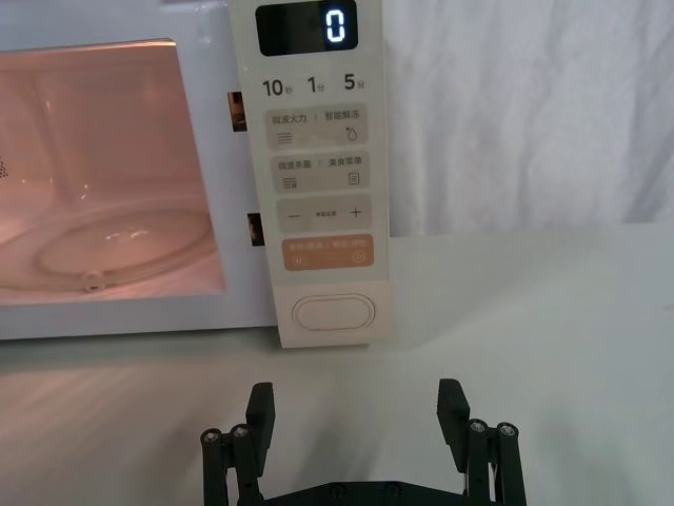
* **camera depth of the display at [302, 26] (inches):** 8.5
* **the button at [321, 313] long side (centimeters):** 5.8
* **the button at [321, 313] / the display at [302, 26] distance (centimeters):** 17.8
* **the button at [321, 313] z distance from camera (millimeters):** 292
